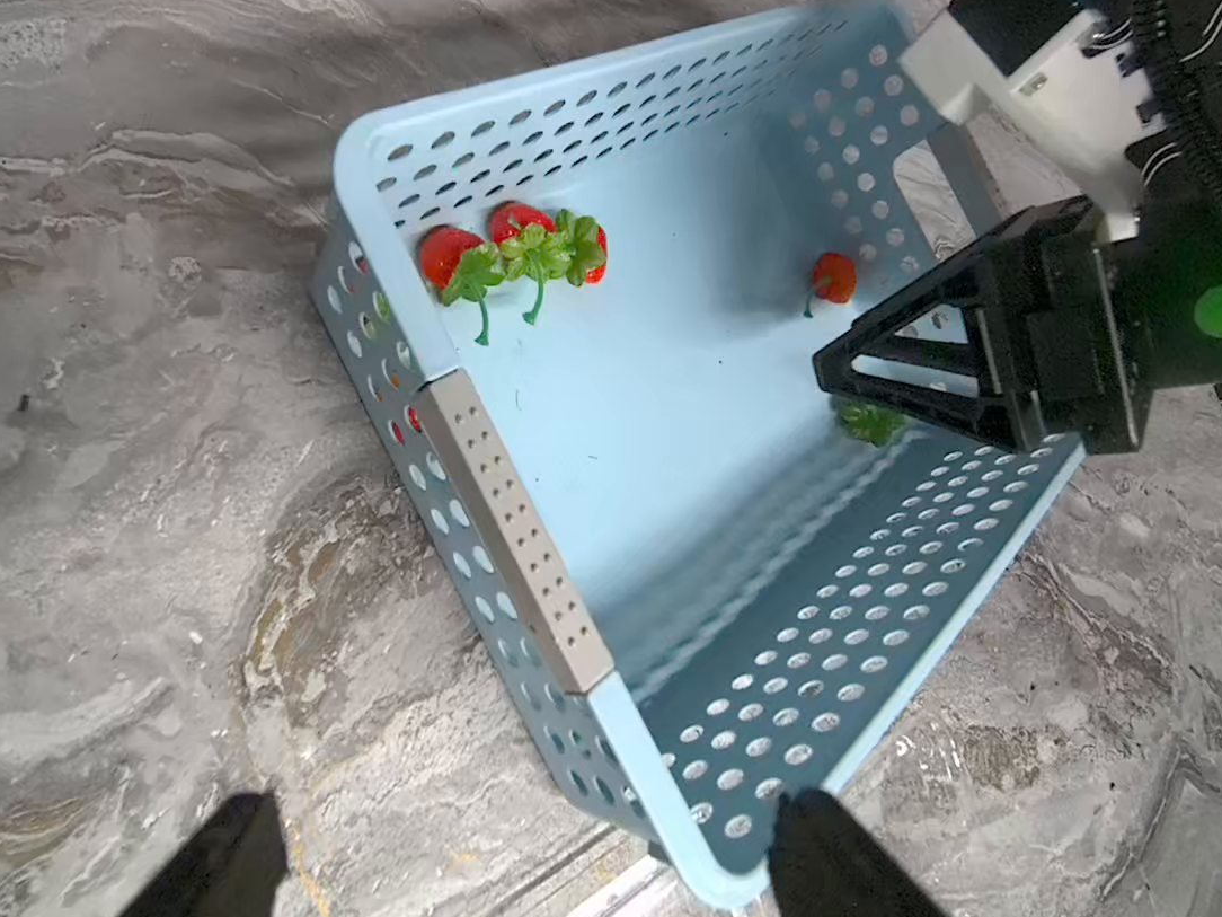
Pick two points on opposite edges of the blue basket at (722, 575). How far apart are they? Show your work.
Physical span ≈ 21.3 cm
Edge pixels: (572, 63), (856, 768)
Span in pixels = √((856 − 572)² + (768 − 63)²) = 760 px
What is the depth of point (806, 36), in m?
0.33
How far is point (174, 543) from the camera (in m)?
0.22
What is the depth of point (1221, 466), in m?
0.57
